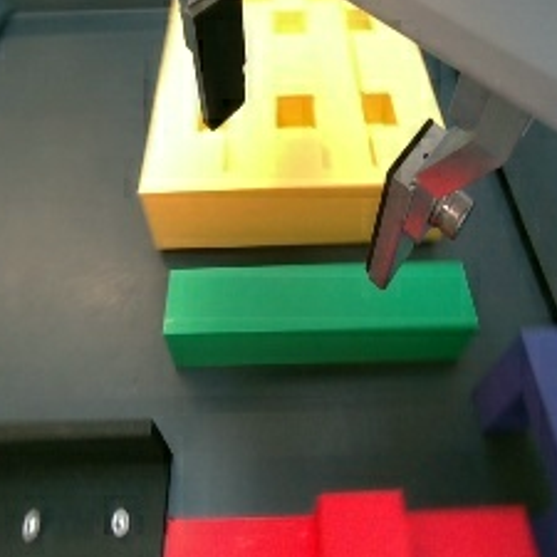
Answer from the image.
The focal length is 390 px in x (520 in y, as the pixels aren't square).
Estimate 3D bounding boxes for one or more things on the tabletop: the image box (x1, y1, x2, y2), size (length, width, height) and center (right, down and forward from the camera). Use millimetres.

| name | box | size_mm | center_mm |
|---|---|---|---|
| green rectangular block | [163, 262, 478, 366] | [196, 42, 37] | [27, 17, 267] |

